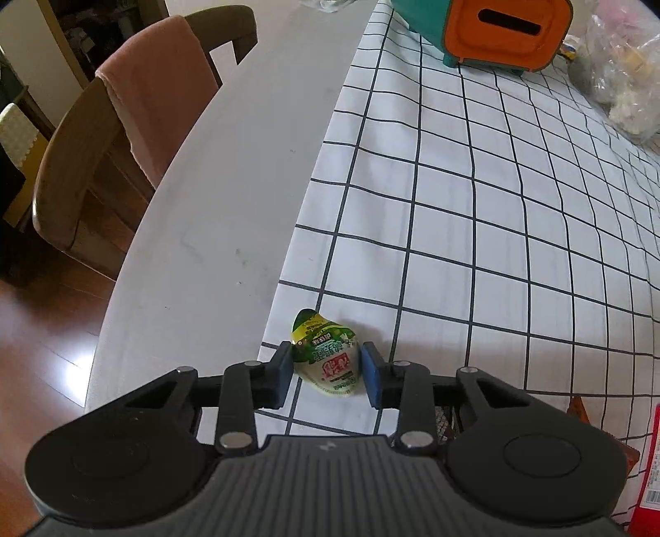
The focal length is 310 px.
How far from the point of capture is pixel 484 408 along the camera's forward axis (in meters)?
0.07

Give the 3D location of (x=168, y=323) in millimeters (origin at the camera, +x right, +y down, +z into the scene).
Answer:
(-103, 30, 179)

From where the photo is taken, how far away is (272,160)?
22.1cm

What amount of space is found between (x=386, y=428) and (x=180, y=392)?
0.402 feet

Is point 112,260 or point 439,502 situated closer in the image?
point 439,502

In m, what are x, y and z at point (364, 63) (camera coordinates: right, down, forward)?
(0.038, -0.217, 0.261)

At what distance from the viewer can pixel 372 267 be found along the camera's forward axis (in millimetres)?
191

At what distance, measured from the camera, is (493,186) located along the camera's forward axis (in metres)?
0.22

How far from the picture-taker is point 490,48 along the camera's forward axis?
0.784 feet

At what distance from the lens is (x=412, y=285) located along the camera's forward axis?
18.7cm

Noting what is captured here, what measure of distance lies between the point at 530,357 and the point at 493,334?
35mm

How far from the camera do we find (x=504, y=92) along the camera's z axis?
0.27m

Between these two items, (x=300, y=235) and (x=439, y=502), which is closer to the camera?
(x=439, y=502)

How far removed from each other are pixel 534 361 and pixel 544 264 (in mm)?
75

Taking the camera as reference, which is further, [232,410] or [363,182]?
[363,182]

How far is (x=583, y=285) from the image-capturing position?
7.40 inches

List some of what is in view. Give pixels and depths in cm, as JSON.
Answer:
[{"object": "small glossy green-and-white jelly cup", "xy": [327, 359], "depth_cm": 14.3}]

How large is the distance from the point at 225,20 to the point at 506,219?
0.47 meters
